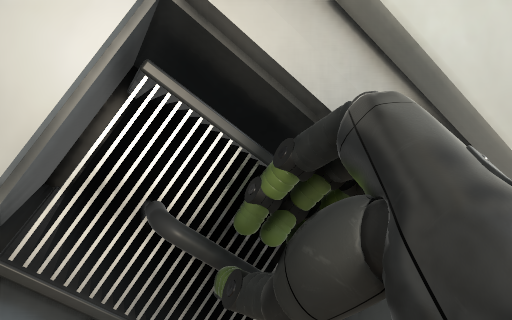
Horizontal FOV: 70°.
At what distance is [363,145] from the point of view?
115mm

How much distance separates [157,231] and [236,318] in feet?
0.340

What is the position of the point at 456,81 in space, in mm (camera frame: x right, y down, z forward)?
(100, -39, 183)

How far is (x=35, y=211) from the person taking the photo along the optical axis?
0.944 feet

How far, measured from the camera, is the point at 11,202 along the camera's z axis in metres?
0.201

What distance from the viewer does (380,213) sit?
0.095 meters

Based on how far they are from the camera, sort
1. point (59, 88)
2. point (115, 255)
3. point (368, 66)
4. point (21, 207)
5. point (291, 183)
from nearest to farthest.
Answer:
point (59, 88) < point (291, 183) < point (368, 66) < point (115, 255) < point (21, 207)

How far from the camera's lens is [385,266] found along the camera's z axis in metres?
0.086

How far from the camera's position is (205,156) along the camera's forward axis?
0.755 feet

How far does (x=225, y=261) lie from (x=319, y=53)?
4.75 inches

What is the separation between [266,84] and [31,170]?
127mm

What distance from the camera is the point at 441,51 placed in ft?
0.580

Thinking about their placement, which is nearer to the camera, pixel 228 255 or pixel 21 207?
pixel 228 255

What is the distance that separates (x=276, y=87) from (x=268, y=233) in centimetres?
7.7

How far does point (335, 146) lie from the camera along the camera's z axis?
0.149 meters

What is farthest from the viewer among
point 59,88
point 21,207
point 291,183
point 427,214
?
point 21,207

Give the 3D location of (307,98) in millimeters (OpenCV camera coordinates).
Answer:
(27, -32, 193)

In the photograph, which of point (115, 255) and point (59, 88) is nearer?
point (59, 88)

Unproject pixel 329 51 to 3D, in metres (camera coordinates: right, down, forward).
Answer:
(0.037, -0.054, 0.184)

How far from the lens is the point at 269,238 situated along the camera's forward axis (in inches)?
7.44

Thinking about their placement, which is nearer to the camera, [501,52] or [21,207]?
[501,52]

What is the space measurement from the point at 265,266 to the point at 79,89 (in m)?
0.162

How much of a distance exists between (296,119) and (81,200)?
16.1 cm
